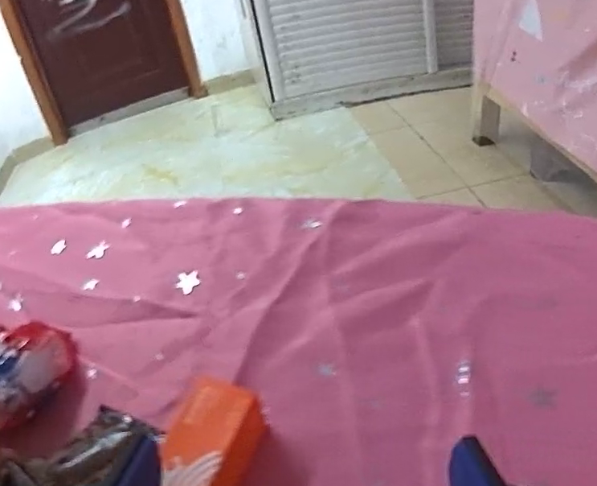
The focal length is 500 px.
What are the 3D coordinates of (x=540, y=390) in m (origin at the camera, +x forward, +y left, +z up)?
(0.171, -0.095, -0.055)

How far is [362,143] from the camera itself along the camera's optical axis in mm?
1896

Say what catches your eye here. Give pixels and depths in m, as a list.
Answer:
- wrapper [11, 376]: 0.186 m

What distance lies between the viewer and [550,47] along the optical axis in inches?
47.52

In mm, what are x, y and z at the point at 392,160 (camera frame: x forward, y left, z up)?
(1764, -337, 304)

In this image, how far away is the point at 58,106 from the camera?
249.7cm

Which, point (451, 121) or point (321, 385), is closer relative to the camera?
point (321, 385)

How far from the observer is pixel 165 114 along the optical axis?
2512mm

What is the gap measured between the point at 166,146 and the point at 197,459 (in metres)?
2.173

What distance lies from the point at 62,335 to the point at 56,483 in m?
0.093

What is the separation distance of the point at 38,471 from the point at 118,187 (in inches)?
77.78

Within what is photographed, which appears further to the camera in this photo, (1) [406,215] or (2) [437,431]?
(1) [406,215]

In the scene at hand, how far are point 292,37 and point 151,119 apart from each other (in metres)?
0.936

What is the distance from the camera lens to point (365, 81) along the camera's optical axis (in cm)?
215.3

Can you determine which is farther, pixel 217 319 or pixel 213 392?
pixel 217 319

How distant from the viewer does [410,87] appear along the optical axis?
2.184 meters

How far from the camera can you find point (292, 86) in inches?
82.90

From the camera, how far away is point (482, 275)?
0.727ft
